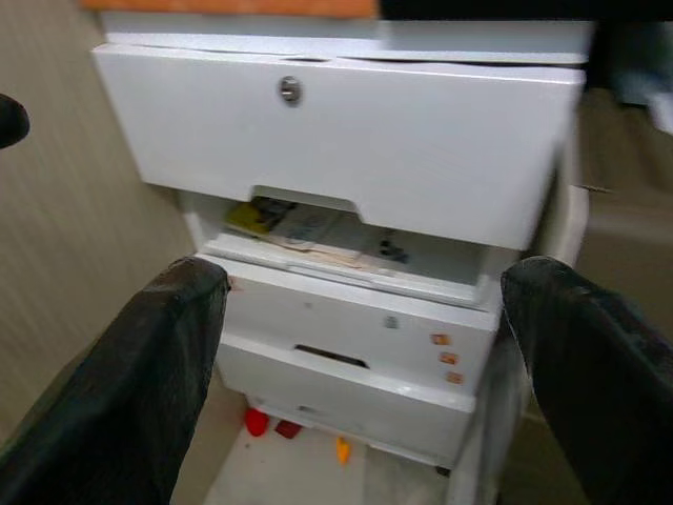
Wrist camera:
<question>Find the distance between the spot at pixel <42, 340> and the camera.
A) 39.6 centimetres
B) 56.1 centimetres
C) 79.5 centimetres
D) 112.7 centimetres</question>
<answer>A) 39.6 centimetres</answer>
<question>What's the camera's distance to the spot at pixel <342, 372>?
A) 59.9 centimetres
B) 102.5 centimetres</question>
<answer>A) 59.9 centimetres</answer>
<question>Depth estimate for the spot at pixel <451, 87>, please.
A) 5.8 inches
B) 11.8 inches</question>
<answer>B) 11.8 inches</answer>
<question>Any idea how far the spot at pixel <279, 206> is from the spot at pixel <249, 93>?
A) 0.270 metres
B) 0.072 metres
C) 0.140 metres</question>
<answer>A) 0.270 metres</answer>
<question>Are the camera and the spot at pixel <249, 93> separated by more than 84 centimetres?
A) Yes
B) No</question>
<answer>B) No</answer>
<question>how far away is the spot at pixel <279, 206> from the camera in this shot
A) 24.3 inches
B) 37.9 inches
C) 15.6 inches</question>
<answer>A) 24.3 inches</answer>
